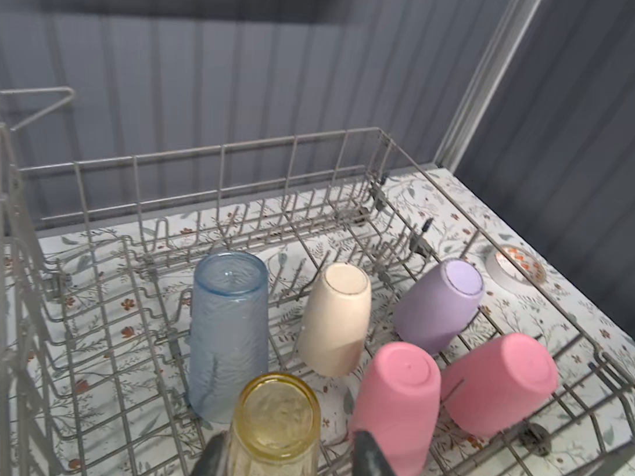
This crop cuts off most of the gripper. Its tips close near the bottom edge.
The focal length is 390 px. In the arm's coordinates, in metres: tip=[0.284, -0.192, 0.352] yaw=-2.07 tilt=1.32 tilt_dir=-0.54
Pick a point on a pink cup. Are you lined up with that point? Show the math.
Pink cup: at (399, 394)
Going straight down, the gripper lands: below the image
Error right in the image ≈ 0.129 m
Error up in the image ≈ 0.126 m
Image right, in the arm's axes = (cos(yaw), sin(yaw)) = (cos(-2.07), sin(-2.07)) = (-0.479, -0.878)
Image up, in the arm's axes = (-sin(yaw), cos(yaw)) = (0.878, -0.479)
Move = error right × image right + error up × image up = 0.129 × (-0.479, -0.878) + 0.126 × (0.878, -0.479) = (0.049, -0.174) m
Target = tip + move = (0.284, -0.192) + (0.049, -0.174) = (0.333, -0.366) m
Length of the move = √(0.049² + (-0.174)²) = 0.181 m
Lined up (within 0.02 m)? 0.181 ≥ 0.02, so no
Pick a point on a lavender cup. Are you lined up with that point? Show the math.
Lavender cup: at (434, 312)
Going straight down, the gripper lands: below the image
Error right in the image ≈ 0.206 m
Error up in the image ≈ 0.236 m
Image right, in the arm's axes = (cos(yaw), sin(yaw)) = (cos(-2.07), sin(-2.07)) = (-0.479, -0.878)
Image up, in the arm's axes = (-sin(yaw), cos(yaw)) = (0.878, -0.479)
Move = error right × image right + error up × image up = 0.206 × (-0.479, -0.878) + 0.236 × (0.878, -0.479) = (0.109, -0.294) m
Target = tip + move = (0.284, -0.192) + (0.109, -0.294) = (0.393, -0.486) m
Length of the move = √(0.109² + (-0.294)²) = 0.314 m
Lined up (within 0.02 m)? 0.314 ≥ 0.02, so no
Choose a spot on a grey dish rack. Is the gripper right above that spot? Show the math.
Grey dish rack: at (100, 432)
Going straight down, the gripper lands: below the image
Error right in the image ≈ -0.139 m
Error up in the image ≈ 0.140 m
Image right, in the arm's axes = (cos(yaw), sin(yaw)) = (cos(-2.07), sin(-2.07)) = (-0.479, -0.878)
Image up, in the arm's axes = (-sin(yaw), cos(yaw)) = (0.878, -0.479)
Move = error right × image right + error up × image up = -0.139 × (-0.479, -0.878) + 0.140 × (0.878, -0.479) = (0.190, 0.055) m
Target = tip + move = (0.284, -0.192) + (0.190, 0.055) = (0.474, -0.137) m
Length of the move = √(0.190² + 0.055²) = 0.198 m
Lined up (within 0.02 m)? 0.198 ≥ 0.02, so no
